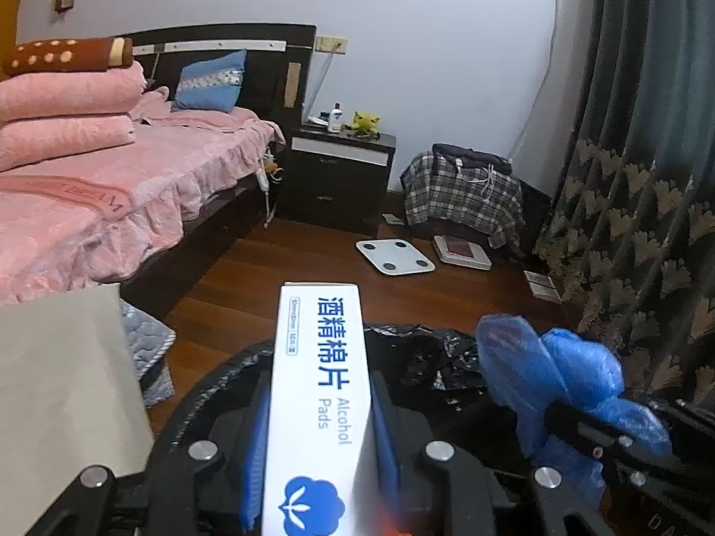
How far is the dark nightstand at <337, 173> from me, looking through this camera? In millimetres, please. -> 1649 millimetres from the camera.
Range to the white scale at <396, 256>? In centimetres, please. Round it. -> About 163 centimetres.
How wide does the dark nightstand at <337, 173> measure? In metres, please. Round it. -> Just about 0.50 metres.
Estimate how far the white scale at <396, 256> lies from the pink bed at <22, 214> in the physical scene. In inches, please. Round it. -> Close to 57 inches.
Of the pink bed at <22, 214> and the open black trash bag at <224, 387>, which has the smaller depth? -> Should be the open black trash bag.
